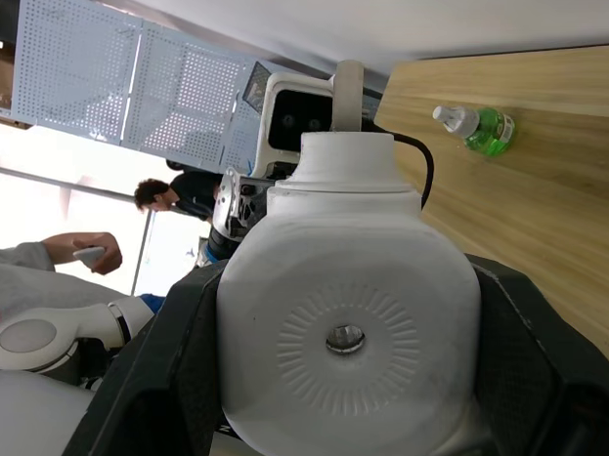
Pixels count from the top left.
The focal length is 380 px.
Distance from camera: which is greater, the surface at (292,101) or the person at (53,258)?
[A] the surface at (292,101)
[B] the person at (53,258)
[B] the person at (53,258)
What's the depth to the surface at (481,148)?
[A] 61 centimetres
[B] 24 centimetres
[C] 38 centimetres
[C] 38 centimetres
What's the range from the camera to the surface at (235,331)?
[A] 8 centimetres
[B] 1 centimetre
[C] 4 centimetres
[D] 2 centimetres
[A] 8 centimetres
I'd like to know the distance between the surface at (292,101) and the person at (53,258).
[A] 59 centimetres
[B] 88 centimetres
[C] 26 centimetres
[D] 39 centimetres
[B] 88 centimetres
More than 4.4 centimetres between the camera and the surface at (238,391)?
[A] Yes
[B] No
[A] Yes
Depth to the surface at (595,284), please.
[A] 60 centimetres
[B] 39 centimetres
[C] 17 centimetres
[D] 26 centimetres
[D] 26 centimetres
